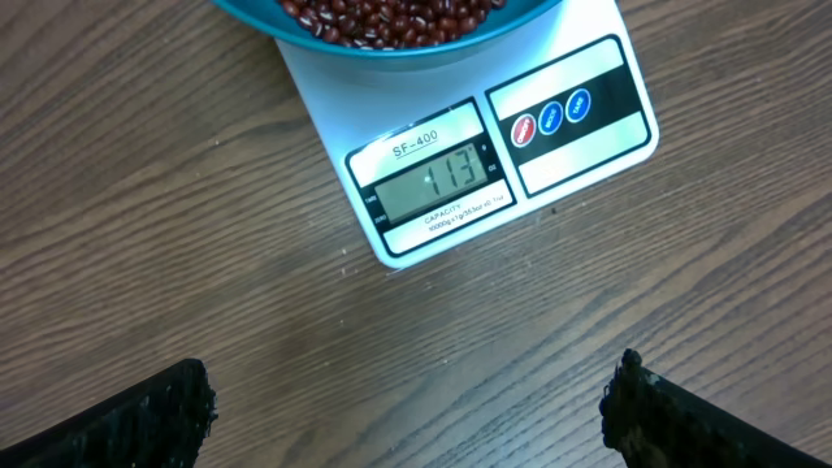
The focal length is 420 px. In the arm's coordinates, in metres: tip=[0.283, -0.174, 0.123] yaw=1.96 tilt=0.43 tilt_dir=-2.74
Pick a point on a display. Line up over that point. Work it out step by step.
Display: pixel (434, 181)
Spot straight below the gripper: (416, 292)
Offset right in the image: about 0.008 m
Offset up in the image: about 0.057 m
Image right, in the arm's axes = (cos(yaw), sin(yaw)) = (cos(1.96), sin(1.96)) = (-0.379, 0.925)
Image up, in the arm's axes = (-sin(yaw), cos(yaw)) = (-0.925, -0.379)
Move = offset right * image right + offset up * image up = 0.008 * (-0.379, 0.925) + 0.057 * (-0.925, -0.379) = (-0.056, -0.014) m
Goal = tip + move = (0.283, -0.174) + (-0.056, -0.014) = (0.227, -0.188) m
Distance to move = sqrt((-0.056)^2 + (-0.014)^2) = 0.058 m
Lined up before the move (within 0.02 m)? 0.058 >= 0.02, so no
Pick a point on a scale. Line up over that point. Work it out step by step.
Scale: pixel (466, 141)
Spot straight below the gripper: (416, 292)
Offset right in the image: about 0.024 m
Offset up in the image: about 0.076 m
Image right, in the arm's axes = (cos(yaw), sin(yaw)) = (cos(1.96), sin(1.96)) = (-0.379, 0.925)
Image up, in the arm's axes = (-sin(yaw), cos(yaw)) = (-0.925, -0.379)
Move = offset right * image right + offset up * image up = 0.024 * (-0.379, 0.925) + 0.076 * (-0.925, -0.379) = (-0.079, -0.007) m
Goal = tip + move = (0.283, -0.174) + (-0.079, -0.007) = (0.204, -0.181) m
Distance to move = sqrt((-0.079)^2 + (-0.007)^2) = 0.079 m
Lined up before the move (within 0.02 m)? 0.079 >= 0.02, so no
